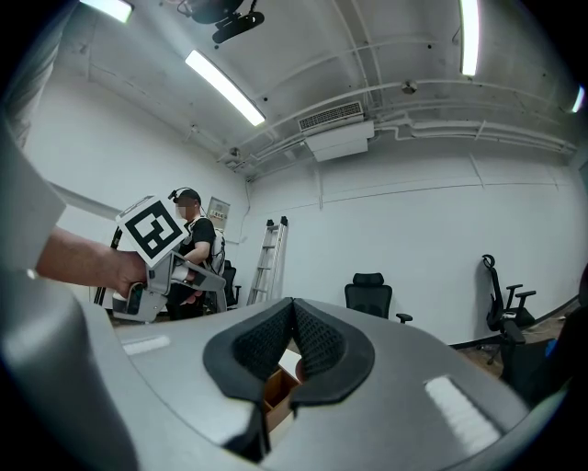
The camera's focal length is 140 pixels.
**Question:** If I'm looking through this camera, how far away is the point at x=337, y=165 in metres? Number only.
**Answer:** 7.71

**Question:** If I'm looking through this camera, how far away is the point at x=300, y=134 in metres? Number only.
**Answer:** 6.85

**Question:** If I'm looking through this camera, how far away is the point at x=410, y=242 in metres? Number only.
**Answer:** 4.87

